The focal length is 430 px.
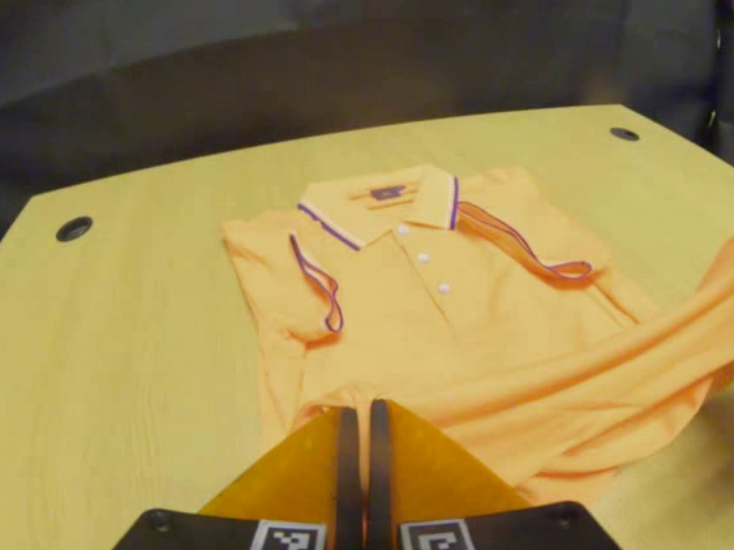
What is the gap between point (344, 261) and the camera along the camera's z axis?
0.39 m

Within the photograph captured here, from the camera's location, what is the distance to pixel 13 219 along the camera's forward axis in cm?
61.9

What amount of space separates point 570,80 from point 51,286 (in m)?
0.92

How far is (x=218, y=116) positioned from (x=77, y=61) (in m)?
0.28

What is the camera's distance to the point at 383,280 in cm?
37.1

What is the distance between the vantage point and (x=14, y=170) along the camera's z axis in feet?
1.82

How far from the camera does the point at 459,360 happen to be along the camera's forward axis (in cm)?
30.1

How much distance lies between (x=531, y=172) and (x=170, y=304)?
1.528 feet

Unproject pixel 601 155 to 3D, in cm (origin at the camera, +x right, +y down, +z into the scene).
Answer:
(35.7, -19.3, 53.4)

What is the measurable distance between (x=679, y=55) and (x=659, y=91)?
0.415 feet

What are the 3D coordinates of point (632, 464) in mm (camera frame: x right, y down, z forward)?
(165, 142, 198)

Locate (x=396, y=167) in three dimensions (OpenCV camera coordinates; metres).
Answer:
(0.040, -0.162, 0.537)

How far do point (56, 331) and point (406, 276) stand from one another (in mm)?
355

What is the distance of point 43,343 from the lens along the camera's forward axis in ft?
1.05

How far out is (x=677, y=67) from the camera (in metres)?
0.64

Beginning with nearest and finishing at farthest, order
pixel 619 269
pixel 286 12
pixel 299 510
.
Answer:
pixel 299 510 < pixel 619 269 < pixel 286 12

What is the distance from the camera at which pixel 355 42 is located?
0.56 metres

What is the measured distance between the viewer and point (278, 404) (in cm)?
27.6

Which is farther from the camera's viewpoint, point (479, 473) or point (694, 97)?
point (694, 97)

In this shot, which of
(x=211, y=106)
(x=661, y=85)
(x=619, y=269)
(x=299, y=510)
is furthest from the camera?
(x=661, y=85)

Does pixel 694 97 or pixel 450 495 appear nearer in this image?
pixel 450 495

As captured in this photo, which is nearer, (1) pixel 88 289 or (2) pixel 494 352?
(2) pixel 494 352

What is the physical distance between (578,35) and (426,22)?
0.31m
